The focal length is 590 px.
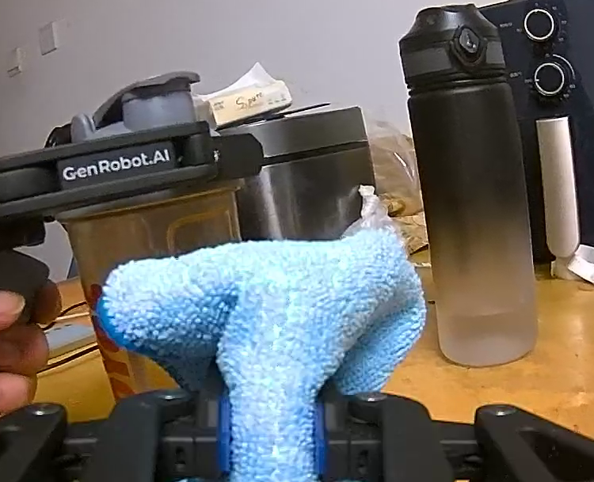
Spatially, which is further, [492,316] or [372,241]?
[492,316]

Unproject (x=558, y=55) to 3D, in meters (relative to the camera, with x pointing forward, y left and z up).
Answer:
(0.535, -0.267, 0.185)

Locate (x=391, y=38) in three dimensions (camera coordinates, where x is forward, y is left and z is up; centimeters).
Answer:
(108.7, -18.7, 39.1)

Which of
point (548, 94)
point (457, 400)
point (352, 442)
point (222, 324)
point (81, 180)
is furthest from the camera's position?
point (548, 94)

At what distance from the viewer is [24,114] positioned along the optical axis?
1.790 meters

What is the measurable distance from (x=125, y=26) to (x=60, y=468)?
5.128 feet

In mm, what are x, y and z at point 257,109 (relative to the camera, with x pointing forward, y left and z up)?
(788, 53, 179)

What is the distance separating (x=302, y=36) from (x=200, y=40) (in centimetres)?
28.4

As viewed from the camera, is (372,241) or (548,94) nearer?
(372,241)

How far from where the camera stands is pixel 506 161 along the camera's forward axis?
0.365 m

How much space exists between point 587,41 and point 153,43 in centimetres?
114.6

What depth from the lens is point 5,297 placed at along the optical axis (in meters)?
0.194

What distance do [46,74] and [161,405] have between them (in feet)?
6.072

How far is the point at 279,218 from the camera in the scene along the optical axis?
721mm

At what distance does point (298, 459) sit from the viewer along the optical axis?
0.327ft

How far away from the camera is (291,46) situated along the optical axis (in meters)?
1.208

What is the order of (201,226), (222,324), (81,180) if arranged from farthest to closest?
(201,226) > (81,180) > (222,324)

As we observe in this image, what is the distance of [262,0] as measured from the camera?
3.998ft

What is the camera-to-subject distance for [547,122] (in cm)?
51.6

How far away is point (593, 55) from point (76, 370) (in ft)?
1.945

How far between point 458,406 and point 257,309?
0.265 meters

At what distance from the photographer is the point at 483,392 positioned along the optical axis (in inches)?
13.71

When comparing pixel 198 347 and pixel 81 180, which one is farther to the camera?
pixel 81 180
